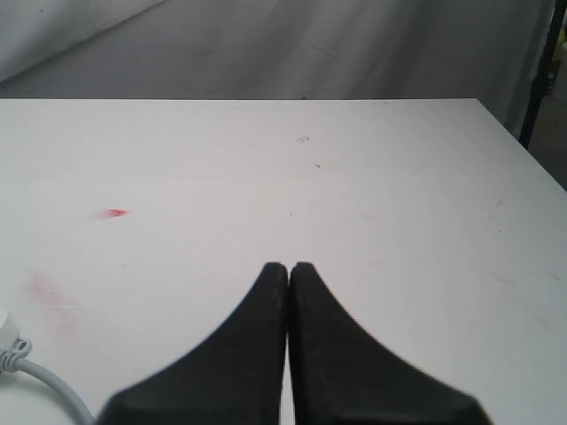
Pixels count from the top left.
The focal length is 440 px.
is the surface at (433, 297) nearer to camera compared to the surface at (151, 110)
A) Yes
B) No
A)
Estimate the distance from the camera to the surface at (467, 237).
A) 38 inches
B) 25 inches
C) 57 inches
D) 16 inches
D)
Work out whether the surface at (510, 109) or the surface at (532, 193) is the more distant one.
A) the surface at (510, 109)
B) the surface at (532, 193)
A)
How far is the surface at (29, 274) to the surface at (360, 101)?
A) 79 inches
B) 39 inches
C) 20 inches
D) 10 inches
C)
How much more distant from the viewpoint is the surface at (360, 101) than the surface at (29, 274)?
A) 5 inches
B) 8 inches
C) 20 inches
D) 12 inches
D)
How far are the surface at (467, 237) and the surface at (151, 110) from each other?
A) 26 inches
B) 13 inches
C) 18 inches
C)
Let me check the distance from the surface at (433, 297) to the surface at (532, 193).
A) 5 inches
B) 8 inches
B)
